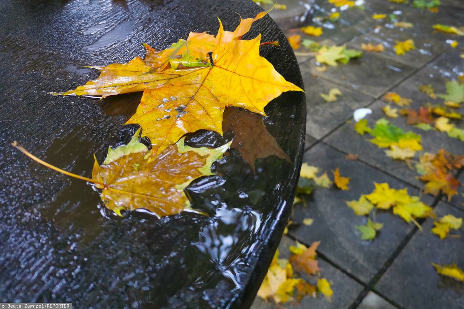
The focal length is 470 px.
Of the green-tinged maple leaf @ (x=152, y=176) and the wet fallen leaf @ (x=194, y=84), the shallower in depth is the green-tinged maple leaf.
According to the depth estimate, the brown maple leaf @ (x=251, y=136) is 36.7 centimeters from the camera.
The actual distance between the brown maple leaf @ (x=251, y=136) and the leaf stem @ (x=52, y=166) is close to 15.0 centimeters.
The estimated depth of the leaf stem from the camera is 34.3 centimeters.
